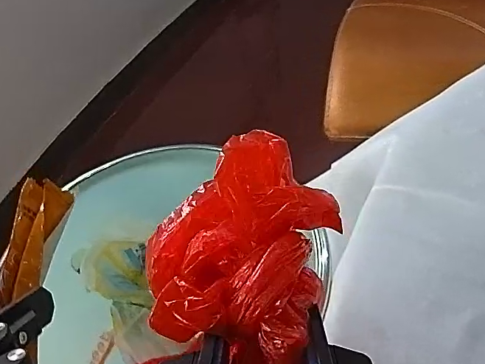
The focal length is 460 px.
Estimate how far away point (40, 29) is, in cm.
122.3
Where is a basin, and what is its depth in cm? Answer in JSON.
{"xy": [87, 253], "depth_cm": 33.0}
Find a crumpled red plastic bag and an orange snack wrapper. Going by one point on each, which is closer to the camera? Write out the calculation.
Crumpled red plastic bag: at (240, 260), depth ≈ 11.1 cm
Orange snack wrapper: at (34, 223), depth ≈ 22.0 cm
Depths: 11.1 < 22.0
Answer: crumpled red plastic bag
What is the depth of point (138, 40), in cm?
169.1
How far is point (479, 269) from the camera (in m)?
0.192
